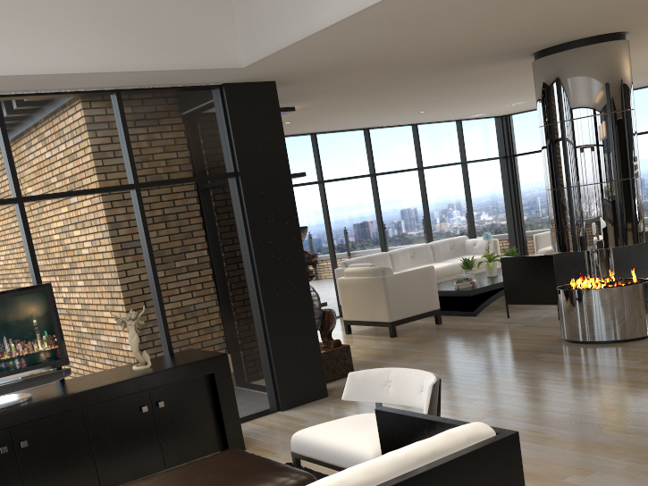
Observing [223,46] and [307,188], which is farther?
[307,188]

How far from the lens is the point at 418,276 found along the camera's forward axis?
31.8ft

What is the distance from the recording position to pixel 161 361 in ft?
19.0

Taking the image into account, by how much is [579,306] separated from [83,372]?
4.48 m

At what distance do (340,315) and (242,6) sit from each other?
263 inches

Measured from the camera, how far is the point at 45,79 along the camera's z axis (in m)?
5.42

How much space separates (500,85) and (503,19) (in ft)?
13.0

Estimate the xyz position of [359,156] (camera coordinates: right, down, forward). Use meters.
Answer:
(0.55, -1.30, 12.38)

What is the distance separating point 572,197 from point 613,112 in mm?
809

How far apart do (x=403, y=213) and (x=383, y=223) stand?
443 mm

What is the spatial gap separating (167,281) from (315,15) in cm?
235

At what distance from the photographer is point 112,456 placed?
5.25 metres

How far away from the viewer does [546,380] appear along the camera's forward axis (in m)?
6.30

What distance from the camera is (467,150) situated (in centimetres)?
1365

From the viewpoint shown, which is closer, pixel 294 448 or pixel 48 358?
pixel 294 448

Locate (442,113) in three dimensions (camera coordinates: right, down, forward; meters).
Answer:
(1.75, -1.89, 11.92)

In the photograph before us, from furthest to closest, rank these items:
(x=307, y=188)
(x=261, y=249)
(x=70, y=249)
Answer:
(x=307, y=188), (x=261, y=249), (x=70, y=249)

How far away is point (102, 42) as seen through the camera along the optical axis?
5.48 meters

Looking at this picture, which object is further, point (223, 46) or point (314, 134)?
point (314, 134)

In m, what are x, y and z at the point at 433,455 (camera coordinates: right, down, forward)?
(0.38, 0.72, 2.62)

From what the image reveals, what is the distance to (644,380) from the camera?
5.82 m

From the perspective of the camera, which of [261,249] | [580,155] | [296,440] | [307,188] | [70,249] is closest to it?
[296,440]

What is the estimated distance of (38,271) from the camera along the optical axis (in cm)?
572
